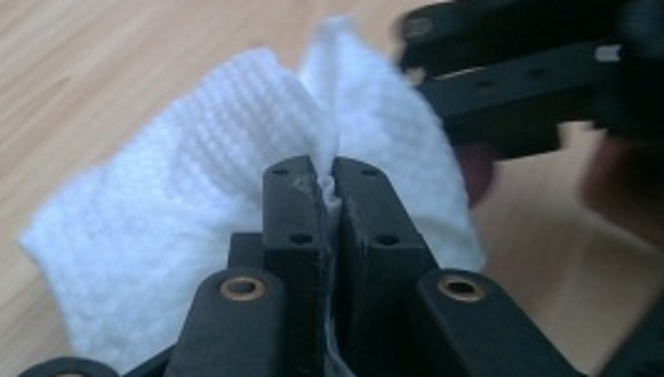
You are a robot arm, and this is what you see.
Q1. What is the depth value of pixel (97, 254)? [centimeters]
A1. Its depth is about 13.7 cm.

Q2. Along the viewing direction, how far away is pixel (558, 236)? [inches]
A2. I'd say 8.9 in.

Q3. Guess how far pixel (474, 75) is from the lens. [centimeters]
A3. About 12.7 cm from the camera.

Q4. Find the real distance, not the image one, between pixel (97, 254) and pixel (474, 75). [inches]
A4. Around 4.1 in, point to point.

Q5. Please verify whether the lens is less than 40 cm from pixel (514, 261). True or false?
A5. True.

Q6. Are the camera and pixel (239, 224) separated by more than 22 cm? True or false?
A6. False.

